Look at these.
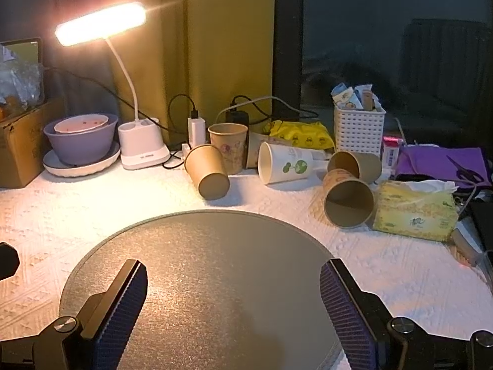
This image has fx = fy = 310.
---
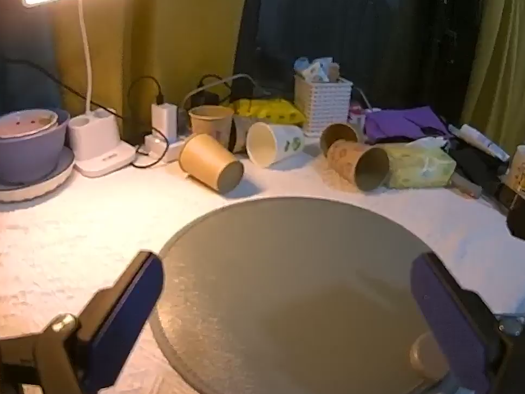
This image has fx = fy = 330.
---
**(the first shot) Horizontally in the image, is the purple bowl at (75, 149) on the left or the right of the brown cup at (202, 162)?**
left

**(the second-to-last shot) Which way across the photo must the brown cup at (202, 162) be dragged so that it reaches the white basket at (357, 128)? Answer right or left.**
right

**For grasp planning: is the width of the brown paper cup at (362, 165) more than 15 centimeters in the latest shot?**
nope

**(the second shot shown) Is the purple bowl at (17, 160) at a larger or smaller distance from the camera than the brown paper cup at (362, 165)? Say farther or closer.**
closer

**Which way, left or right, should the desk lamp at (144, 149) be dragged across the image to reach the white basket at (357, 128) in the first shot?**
right

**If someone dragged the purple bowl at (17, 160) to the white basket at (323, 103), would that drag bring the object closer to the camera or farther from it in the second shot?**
farther

